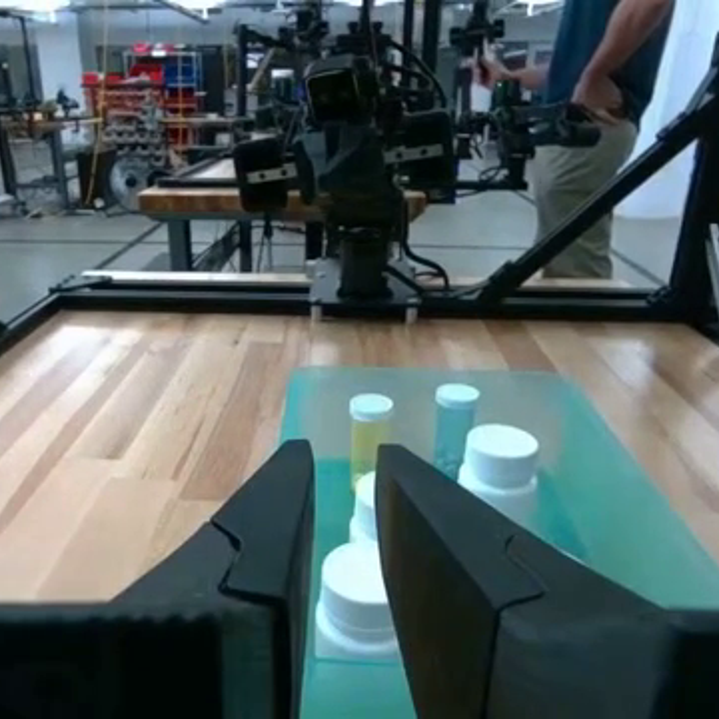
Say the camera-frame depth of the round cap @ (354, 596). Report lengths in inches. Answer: Around 9.3 inches.
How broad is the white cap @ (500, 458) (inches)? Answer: Around 1.4 inches.
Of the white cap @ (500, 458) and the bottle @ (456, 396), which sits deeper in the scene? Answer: The bottle.
